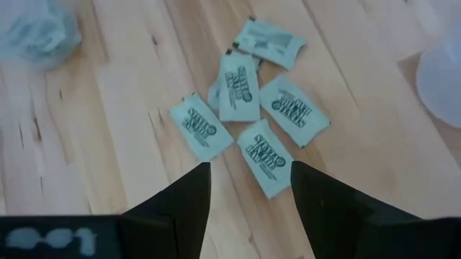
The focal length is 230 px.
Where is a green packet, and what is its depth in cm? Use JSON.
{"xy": [266, 155], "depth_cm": 19.5}
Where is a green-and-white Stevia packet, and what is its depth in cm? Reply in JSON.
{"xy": [287, 103], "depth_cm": 20.0}
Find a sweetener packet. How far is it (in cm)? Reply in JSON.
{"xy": [239, 86], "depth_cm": 20.5}
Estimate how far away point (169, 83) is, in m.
0.228
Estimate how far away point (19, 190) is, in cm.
23.7
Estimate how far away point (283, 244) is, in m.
0.183
